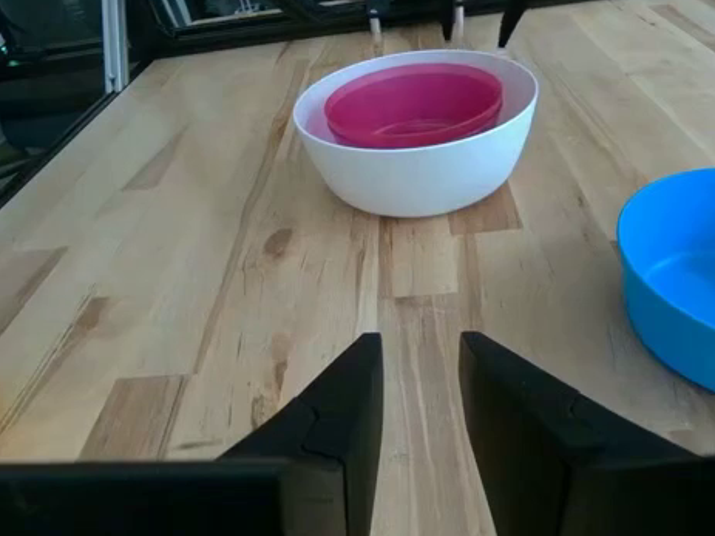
Input: The surface at (243, 305) — depth?
Output: approx. 29.3 cm
Input: Looking at this photo, what's the depth of the surface at (667, 195)?
Output: approx. 24.3 cm
Input: Which has the larger depth value, the surface at (145, 470) or the surface at (150, 419)?
Output: the surface at (150, 419)
